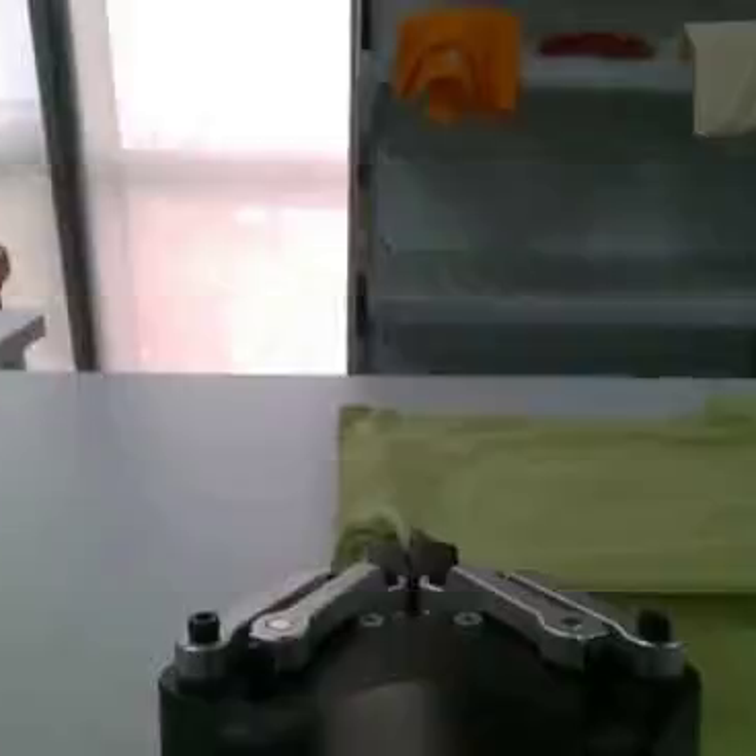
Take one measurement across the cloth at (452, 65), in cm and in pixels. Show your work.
Physical size: about 18.0 cm
Edges: (395, 65), (518, 65)
Size in the image = 518 - 395 = 123 px
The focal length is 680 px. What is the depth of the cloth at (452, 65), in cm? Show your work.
Depth = focal length * physical size / size in the image = 680 * 18.0 / 123 = 99.5 cm
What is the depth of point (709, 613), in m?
0.295
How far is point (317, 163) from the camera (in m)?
1.572
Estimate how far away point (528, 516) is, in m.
0.367
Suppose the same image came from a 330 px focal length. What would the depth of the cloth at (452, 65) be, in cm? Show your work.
Depth = focal length * physical size / size in the image = 330 * 18.0 / 123 = 48.3 cm
